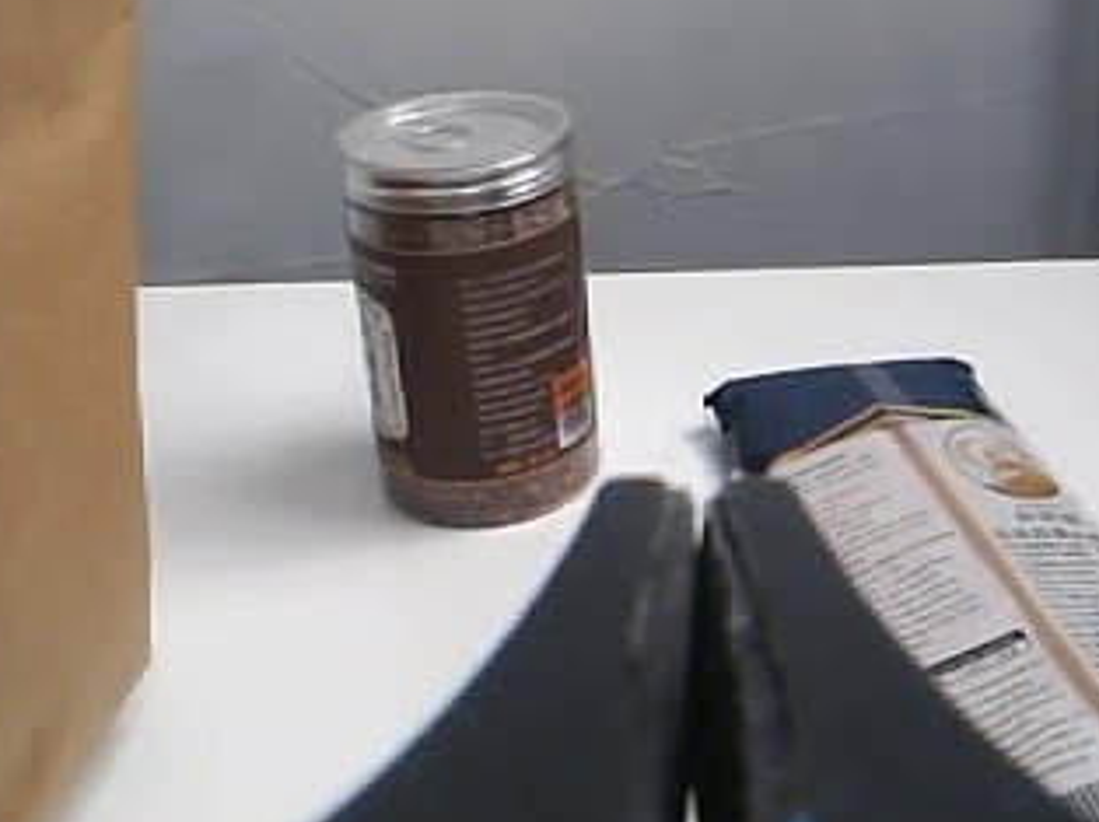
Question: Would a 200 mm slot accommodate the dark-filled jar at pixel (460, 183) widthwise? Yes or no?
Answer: yes

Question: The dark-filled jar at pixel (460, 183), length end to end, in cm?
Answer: 13.6 cm

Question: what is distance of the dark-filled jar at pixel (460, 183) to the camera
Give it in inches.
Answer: 19.9 in

